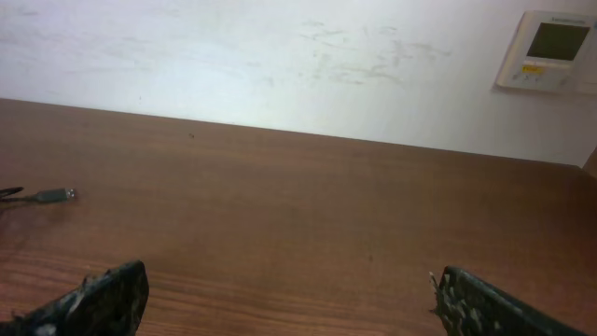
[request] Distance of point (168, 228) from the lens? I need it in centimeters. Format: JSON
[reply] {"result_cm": 34.6}
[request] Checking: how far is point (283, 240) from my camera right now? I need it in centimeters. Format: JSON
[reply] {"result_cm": 34.7}
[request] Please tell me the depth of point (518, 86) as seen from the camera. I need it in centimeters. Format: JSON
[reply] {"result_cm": 54.0}
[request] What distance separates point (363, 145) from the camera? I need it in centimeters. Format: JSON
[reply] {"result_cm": 59.9}
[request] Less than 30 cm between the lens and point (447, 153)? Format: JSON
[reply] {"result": false}
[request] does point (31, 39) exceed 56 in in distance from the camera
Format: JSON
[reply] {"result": false}
